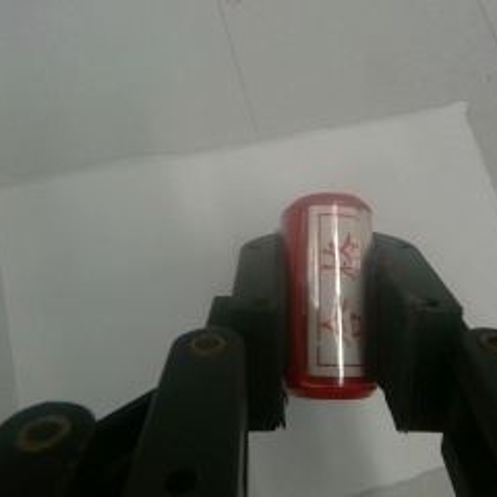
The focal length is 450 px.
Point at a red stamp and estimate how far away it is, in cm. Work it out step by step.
Pixel: (326, 293)
Edges: (326, 193), (331, 398)
Apparent span = sqrt((331 - 326)^2 + (398 - 193)^2) = 205 px
Real span: about 4.2 cm
Distance = focal length * real span / apparent span = 450 * 4.2 / 205 = 9.2 cm
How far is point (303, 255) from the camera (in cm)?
9.5
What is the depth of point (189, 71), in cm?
15.2
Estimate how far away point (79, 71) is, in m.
0.150
